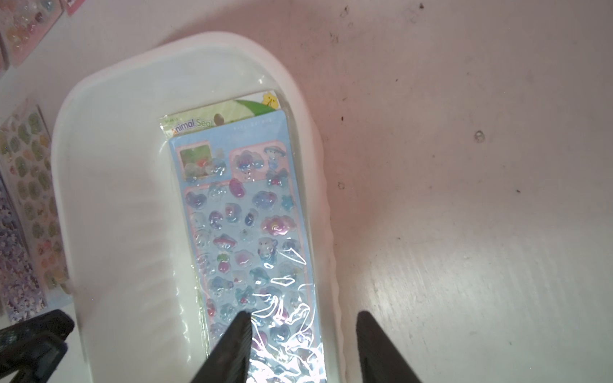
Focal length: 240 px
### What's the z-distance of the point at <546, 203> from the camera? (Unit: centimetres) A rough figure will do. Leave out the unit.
13

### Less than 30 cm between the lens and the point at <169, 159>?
yes

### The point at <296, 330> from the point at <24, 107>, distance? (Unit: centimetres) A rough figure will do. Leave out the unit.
35

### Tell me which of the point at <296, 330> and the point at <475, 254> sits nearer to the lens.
point at <475, 254>

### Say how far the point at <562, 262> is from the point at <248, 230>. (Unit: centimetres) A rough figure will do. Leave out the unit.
18

